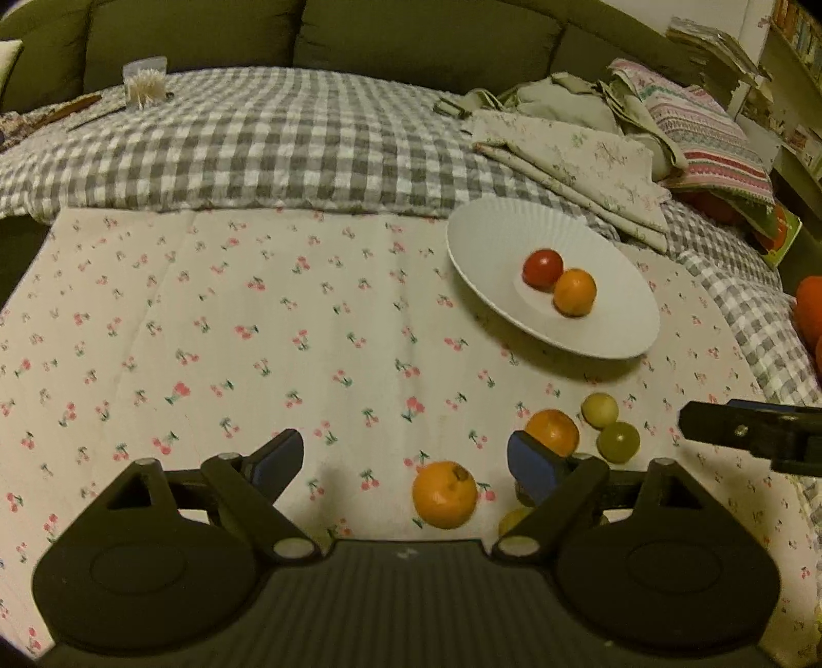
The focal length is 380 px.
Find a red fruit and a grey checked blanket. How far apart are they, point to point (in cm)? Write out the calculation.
Red fruit: at (542, 267), depth ≈ 31.9 cm
Grey checked blanket: at (288, 149), depth ≈ 34.0 cm
Offset in the image plane ≈ 27.3 cm
Depth offset = 34.0 − 31.9 = 2.1 cm
Total distance = √(offset in the image plane² + depth offset²) = √(27.3² + 2.1²) = 27.4 cm
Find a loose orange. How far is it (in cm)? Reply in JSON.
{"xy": [445, 495], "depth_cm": 18.3}
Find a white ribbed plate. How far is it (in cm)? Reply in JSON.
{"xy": [488, 242], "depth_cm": 34.2}
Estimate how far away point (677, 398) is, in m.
0.288
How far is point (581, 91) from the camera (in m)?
0.599
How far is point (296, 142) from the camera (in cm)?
34.3
